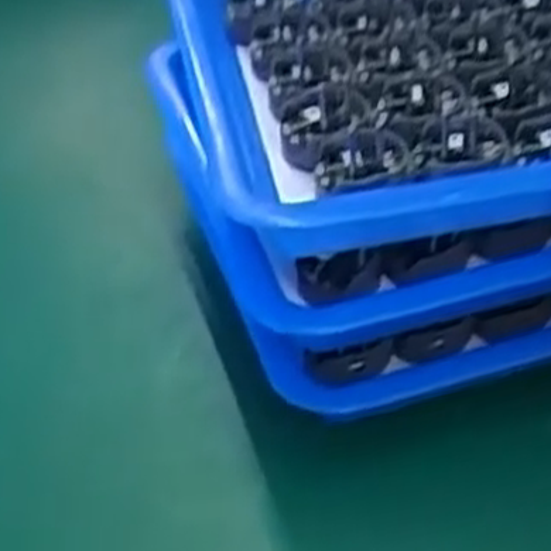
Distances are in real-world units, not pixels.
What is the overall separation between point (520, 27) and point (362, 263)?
0.357 ft

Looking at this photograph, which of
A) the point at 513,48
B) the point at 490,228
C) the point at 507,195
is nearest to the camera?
the point at 507,195

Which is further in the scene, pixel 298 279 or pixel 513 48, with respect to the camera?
pixel 513 48

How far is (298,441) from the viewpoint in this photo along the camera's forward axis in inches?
13.46

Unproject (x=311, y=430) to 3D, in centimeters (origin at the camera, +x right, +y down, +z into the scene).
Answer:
(1.1, 4.8, 34.3)

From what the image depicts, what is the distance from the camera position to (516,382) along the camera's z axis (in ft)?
1.165

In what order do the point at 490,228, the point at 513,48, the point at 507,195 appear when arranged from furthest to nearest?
1. the point at 513,48
2. the point at 490,228
3. the point at 507,195

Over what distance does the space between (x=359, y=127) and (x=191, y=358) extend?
0.099 m

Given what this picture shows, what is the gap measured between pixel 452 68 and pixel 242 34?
84mm

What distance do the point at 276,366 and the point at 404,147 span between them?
0.246 feet

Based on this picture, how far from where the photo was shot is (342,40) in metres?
0.385

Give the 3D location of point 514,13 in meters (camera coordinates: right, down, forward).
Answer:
(0.083, -0.090, 0.391)

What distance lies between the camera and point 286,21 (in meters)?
0.395

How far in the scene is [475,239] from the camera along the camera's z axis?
33.5 centimetres

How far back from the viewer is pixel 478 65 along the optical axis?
362 millimetres

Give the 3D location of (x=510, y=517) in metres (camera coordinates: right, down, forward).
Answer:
(0.070, 0.072, 0.320)

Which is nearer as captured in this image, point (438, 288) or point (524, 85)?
point (438, 288)

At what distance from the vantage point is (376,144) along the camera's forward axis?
33.1 centimetres

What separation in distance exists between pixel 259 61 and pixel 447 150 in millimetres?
89

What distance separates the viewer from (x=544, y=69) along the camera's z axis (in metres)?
0.356

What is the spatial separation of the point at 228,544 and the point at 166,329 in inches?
4.10

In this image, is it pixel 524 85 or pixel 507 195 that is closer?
pixel 507 195

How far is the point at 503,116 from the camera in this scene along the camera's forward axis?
338mm
